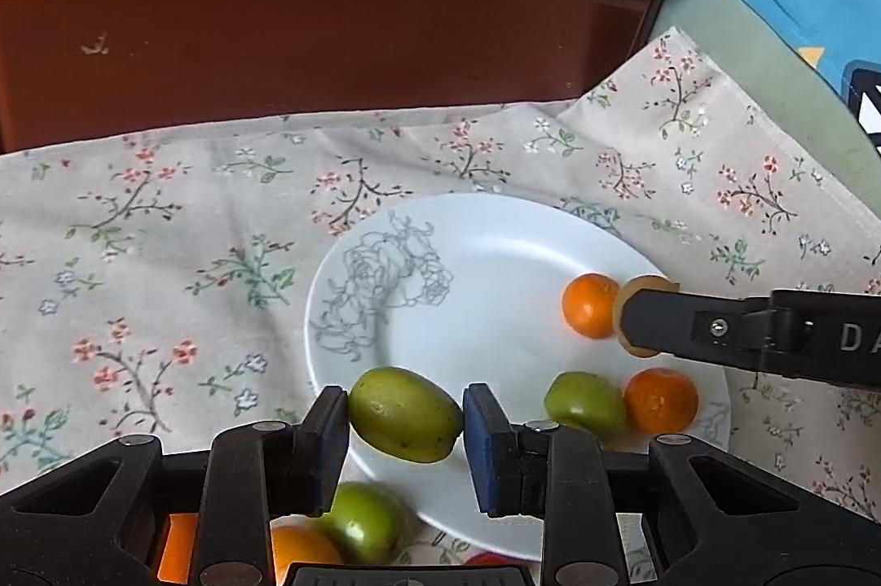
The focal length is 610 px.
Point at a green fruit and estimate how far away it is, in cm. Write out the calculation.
Pixel: (406, 414)
Edges: (386, 454), (421, 376)
Size in the image = √((421 - 386)² + (454 - 376)²) = 85 px
True size ≈ 2.1 cm
Distance from the camera = focal length × true size / size in the image = 610 × 2.1 / 85 = 15.1 cm
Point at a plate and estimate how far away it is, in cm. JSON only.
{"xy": [491, 289], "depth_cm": 30.3}
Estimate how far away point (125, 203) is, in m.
0.295
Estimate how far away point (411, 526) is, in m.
0.210
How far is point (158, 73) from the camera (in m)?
0.302
